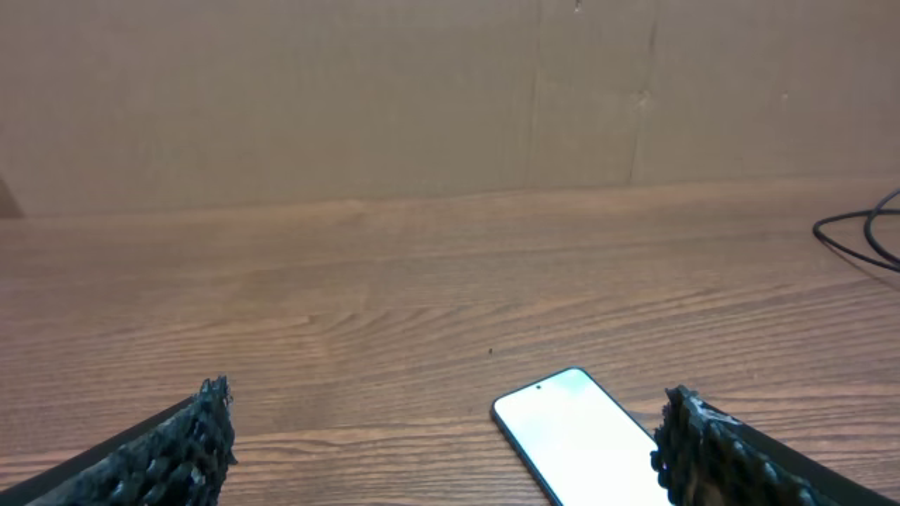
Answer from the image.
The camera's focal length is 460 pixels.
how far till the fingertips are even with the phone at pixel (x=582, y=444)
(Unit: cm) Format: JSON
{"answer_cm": 12.3}

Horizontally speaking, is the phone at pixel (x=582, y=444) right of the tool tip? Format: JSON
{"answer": true}

